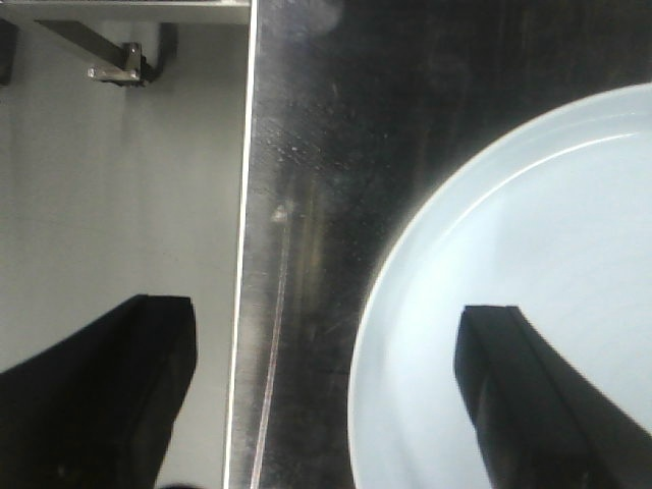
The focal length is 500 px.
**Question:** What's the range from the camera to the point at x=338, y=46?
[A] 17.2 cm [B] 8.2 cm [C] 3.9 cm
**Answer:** [A]

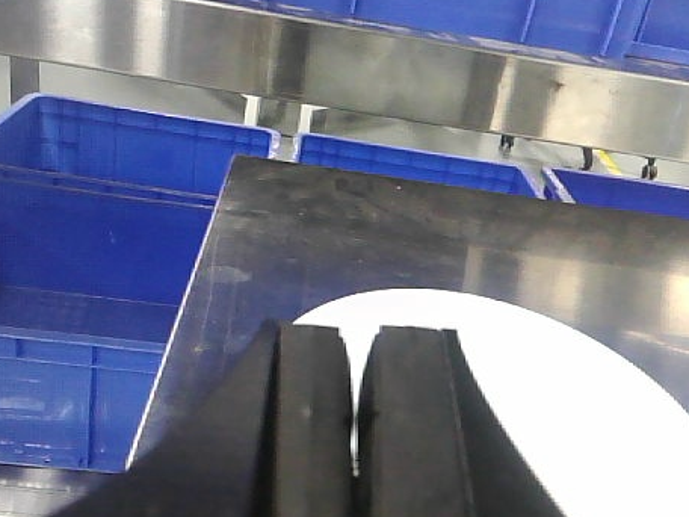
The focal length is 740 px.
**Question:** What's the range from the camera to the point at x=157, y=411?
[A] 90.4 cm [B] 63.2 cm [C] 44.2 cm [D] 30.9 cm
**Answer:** [D]

